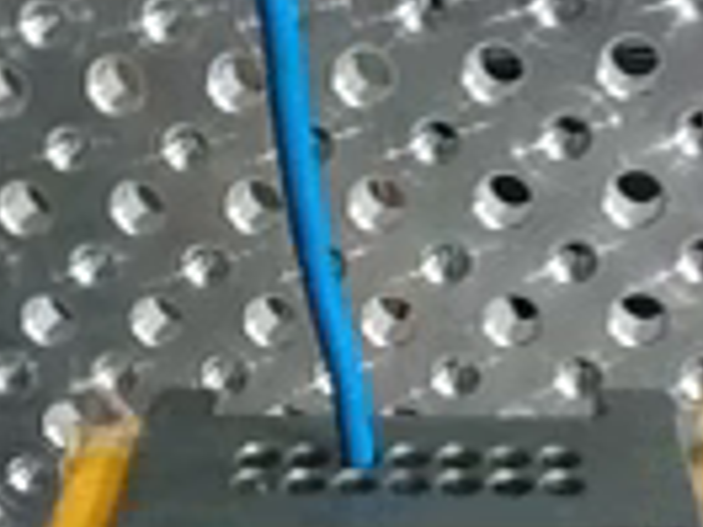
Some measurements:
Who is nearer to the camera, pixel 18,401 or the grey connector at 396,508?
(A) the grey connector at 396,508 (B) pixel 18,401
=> A
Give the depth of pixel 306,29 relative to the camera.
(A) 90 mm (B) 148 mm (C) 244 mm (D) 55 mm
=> C
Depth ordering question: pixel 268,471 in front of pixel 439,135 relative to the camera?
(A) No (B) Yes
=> B
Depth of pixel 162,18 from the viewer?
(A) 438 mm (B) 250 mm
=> B
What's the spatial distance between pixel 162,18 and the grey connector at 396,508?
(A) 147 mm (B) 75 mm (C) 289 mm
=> A
